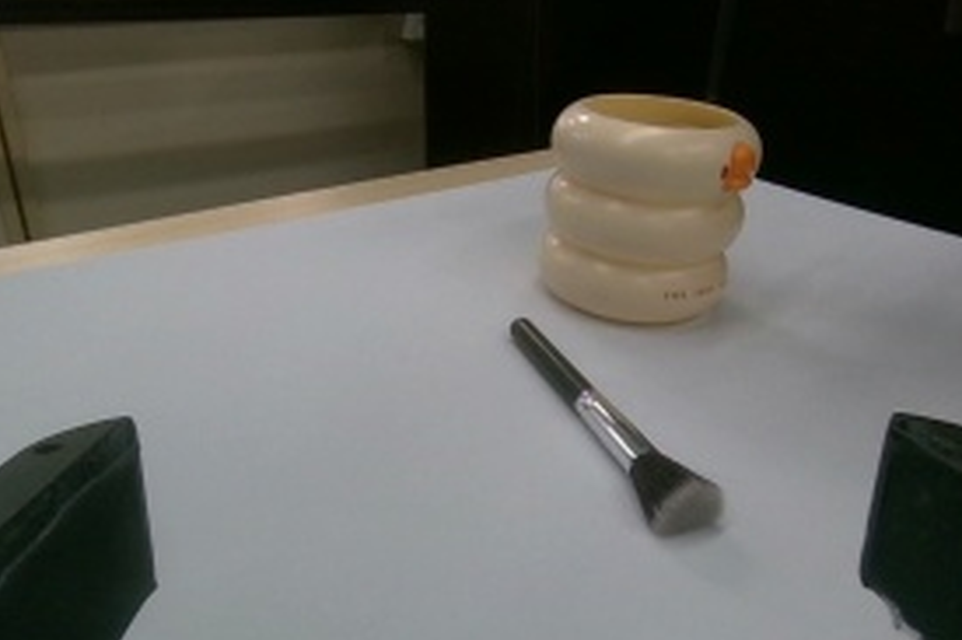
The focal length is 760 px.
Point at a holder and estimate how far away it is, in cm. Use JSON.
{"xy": [645, 204], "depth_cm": 35.9}
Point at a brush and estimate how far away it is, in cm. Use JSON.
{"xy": [613, 431], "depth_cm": 29.2}
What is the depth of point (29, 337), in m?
0.352
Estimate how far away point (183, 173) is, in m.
1.592
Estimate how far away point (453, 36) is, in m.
1.418
